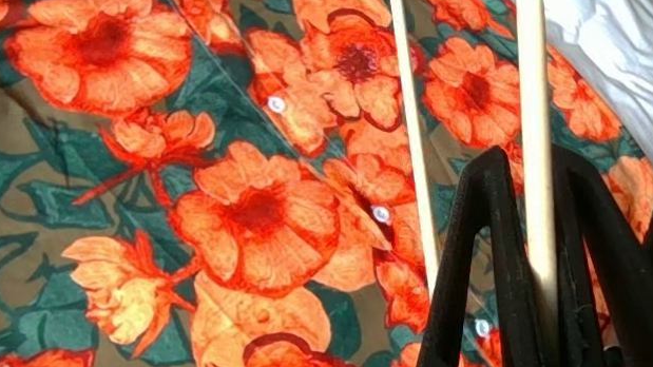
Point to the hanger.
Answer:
(533, 75)

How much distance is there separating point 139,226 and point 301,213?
0.320ft

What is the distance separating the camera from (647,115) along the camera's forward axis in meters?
0.63

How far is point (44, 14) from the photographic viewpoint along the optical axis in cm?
46.4

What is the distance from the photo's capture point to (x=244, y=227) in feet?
1.45

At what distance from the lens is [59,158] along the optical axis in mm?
431

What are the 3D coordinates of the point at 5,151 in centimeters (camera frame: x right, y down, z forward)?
(-17.5, -1.8, 42.4)

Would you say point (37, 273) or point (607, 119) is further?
point (607, 119)

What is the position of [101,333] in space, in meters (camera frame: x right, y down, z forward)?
(-0.118, 0.082, 0.396)

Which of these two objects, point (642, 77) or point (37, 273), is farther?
point (642, 77)

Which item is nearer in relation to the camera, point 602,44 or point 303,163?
point 303,163

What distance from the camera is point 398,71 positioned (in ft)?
1.78

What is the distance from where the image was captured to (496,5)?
60.6cm

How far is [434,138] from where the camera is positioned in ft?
1.73

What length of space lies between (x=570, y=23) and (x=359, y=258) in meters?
0.36

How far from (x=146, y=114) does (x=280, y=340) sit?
16.6 cm

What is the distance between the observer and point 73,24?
46.8cm

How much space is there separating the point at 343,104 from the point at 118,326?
0.717 feet
